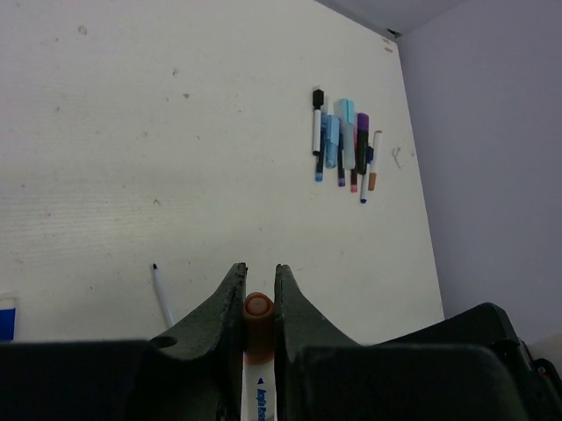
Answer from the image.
1. Farther one, pixel (x=126, y=181) or pixel (x=534, y=129)?
Pixel (x=534, y=129).
2. Estimate the camera's range to pixel (x=316, y=330). Round it. Don't use digits.
Three inches.
3. I need to know if pixel (x=54, y=141) is closer than 30 inches to the camera. Answer yes or no.
Yes.
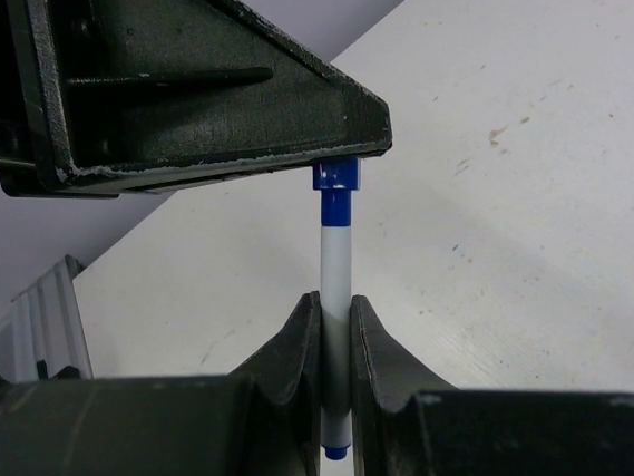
4. Farther one, pixel (x=339, y=295) or pixel (x=408, y=178)?
Pixel (x=408, y=178).
5. Estimate the camera's range to pixel (x=363, y=177). Round it. Don't use digits.
Eighteen inches.
6. I need to know if pixel (x=583, y=65) is closer than 9 inches to the camera. Answer yes or no.
No.
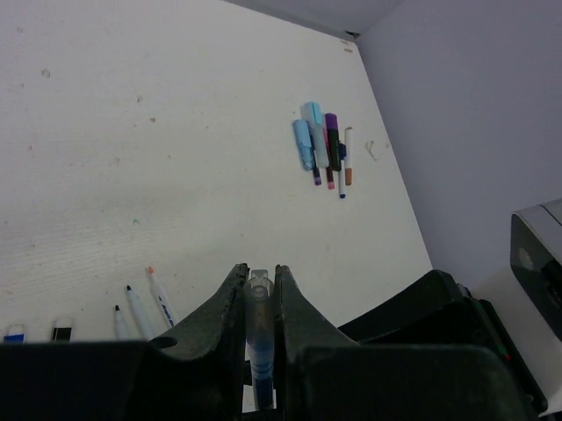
7. Farther one, pixel (x=365, y=153) or pixel (x=191, y=195)?
Pixel (x=365, y=153).
8. Estimate the camera's range to pixel (x=70, y=27). Round it. Don't use digits.
Fourteen inches.
9. I need to know if pixel (x=102, y=382) is closer than 0.8 inches to the camera. Answer yes or no.
No.
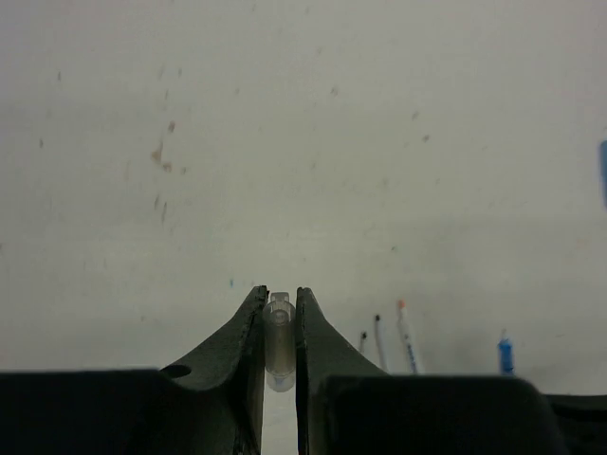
10. Farther one, pixel (x=167, y=195) or pixel (x=561, y=18)?
Pixel (x=561, y=18).
11. Estimate the camera's range to pixel (x=336, y=169). Round it. Don't use digits.
Fourteen inches.
12. I need to know if pixel (x=435, y=273) is closer than 11 inches to the camera. Answer yes or no.
No.
